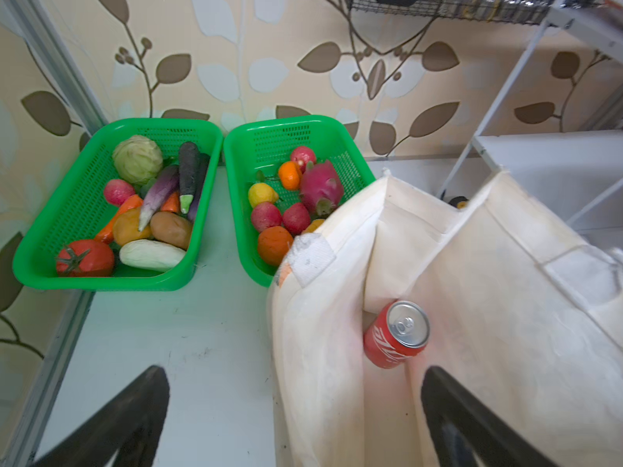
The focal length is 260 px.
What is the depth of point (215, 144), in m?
0.528
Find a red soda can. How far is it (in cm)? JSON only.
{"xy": [396, 336], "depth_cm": 31.3}
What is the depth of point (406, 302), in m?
0.335
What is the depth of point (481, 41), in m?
0.508
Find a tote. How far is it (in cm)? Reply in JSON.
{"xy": [549, 334], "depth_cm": 21.3}
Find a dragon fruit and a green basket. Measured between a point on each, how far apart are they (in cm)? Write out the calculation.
Dragon fruit: pixel (321, 188), depth ≈ 48.3 cm
Green basket: pixel (77, 211), depth ≈ 47.0 cm
Gap across the image ≈ 44.5 cm
Depth gap = 48.3 - 47.0 = 1.3 cm
Distance = √(gap across the image² + depth gap²) = √(44.5² + 1.3²) = 44.5 cm
